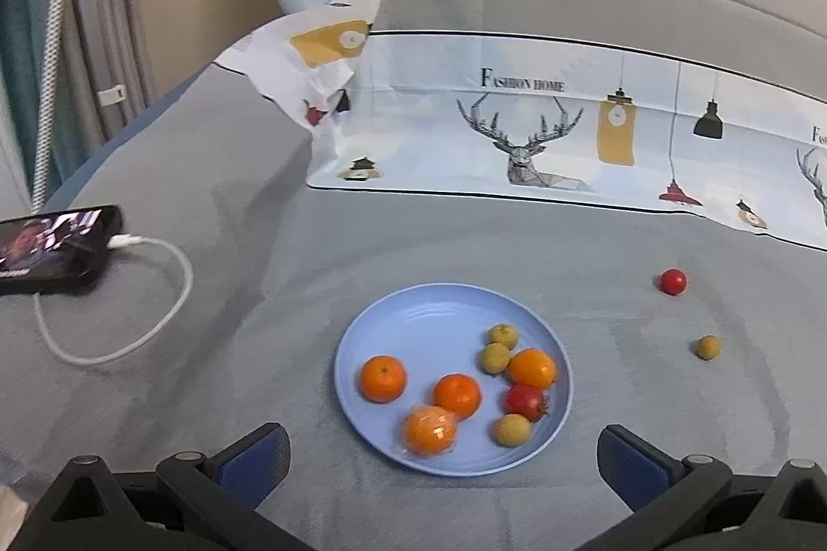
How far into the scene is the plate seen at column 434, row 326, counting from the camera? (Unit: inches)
17.4 inches
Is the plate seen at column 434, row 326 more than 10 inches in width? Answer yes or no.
no
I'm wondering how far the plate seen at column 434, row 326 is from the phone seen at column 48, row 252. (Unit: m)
0.335 meters
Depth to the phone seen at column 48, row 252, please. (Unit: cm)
23.3 centimeters
